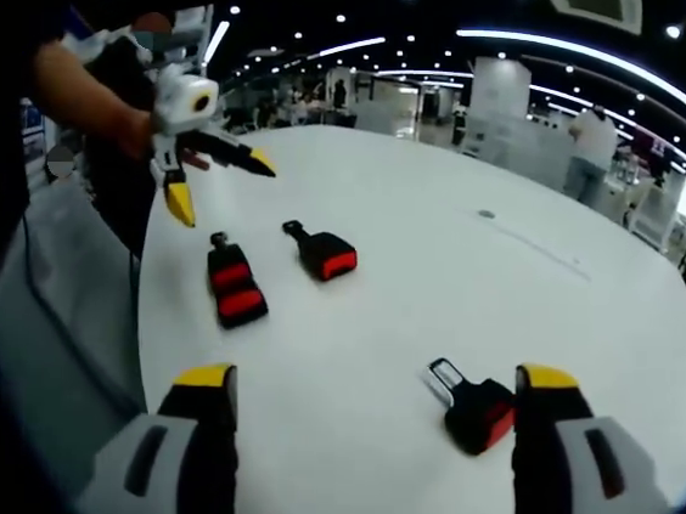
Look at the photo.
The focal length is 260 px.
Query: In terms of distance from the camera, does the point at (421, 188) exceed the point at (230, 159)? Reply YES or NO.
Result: YES.
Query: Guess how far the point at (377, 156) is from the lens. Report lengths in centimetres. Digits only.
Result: 84.3
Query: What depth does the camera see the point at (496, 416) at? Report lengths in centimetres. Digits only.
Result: 12.5
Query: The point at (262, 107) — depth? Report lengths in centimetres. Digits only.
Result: 477.0
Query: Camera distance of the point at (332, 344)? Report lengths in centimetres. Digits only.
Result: 22.2
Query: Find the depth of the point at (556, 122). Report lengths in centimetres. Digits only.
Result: 346.7
